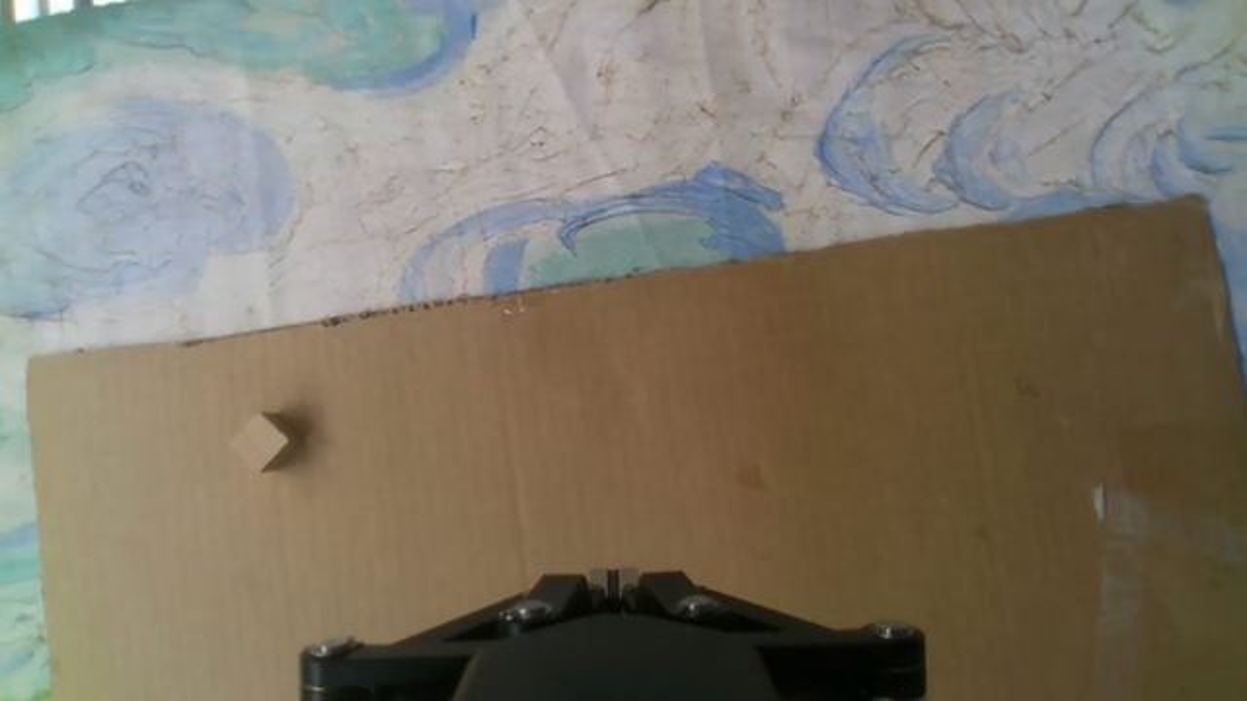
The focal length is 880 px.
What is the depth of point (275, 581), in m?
0.418
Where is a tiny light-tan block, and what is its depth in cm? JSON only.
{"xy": [262, 441], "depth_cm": 40.1}
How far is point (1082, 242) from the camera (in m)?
0.428
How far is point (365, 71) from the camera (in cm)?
43.8
